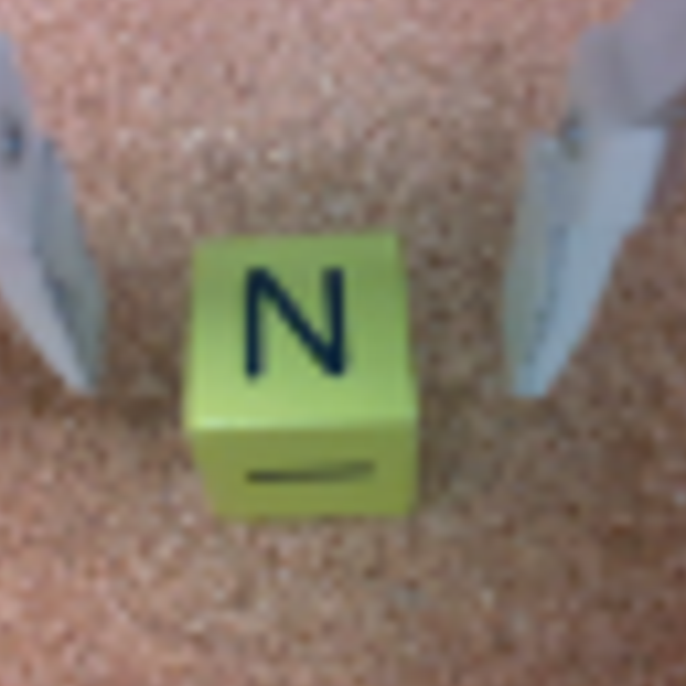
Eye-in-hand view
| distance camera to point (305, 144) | 236mm. |
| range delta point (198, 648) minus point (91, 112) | -60mm. |
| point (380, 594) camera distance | 186mm. |
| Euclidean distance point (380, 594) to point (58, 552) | 54mm. |
